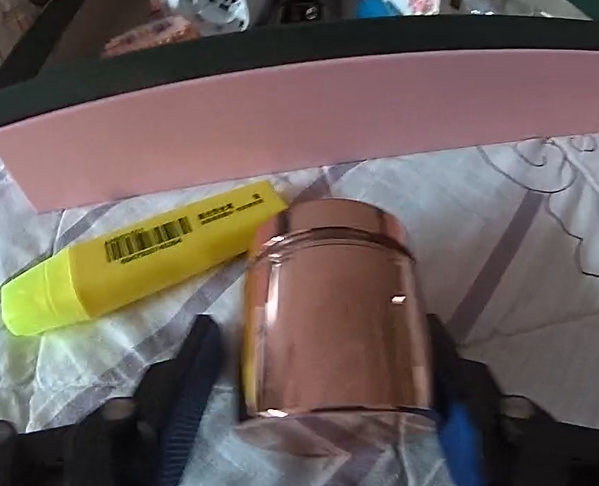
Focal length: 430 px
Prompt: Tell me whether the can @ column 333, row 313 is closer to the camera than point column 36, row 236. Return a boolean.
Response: True

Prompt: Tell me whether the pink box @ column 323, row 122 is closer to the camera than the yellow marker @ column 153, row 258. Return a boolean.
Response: False

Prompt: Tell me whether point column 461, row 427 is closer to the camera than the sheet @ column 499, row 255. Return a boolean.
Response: True

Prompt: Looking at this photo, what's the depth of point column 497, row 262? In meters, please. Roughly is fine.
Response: 0.13m

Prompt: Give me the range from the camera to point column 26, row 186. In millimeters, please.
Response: 149mm

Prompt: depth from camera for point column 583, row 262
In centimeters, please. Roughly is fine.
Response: 13cm

